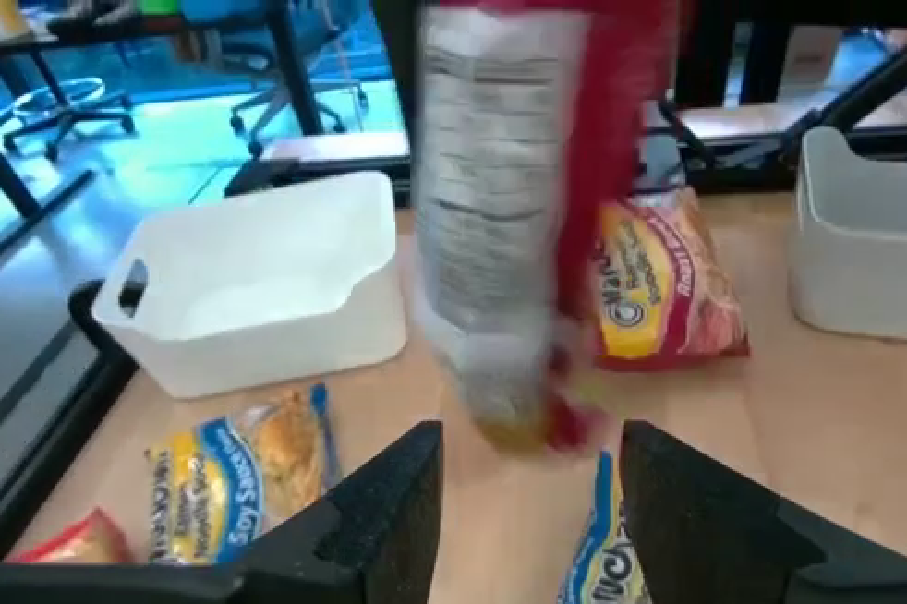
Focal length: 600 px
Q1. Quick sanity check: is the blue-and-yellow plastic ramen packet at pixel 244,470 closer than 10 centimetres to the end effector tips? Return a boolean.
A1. false

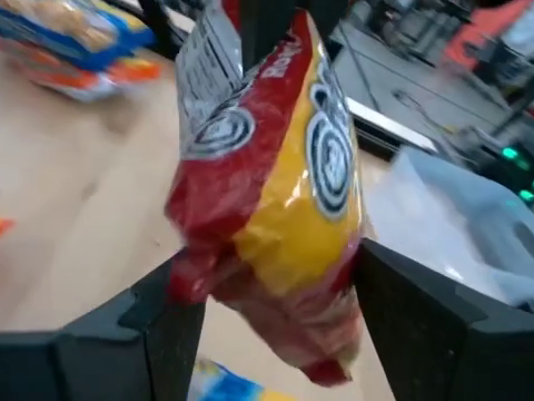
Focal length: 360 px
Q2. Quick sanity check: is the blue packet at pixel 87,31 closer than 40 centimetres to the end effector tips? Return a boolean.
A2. true

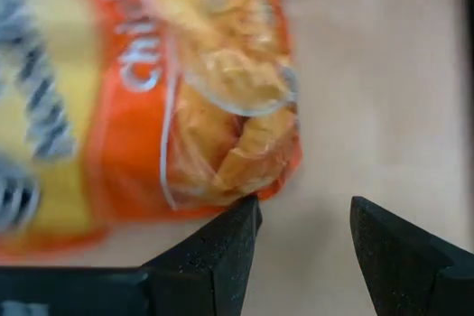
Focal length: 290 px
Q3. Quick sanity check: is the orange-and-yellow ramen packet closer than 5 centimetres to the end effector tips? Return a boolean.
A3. false

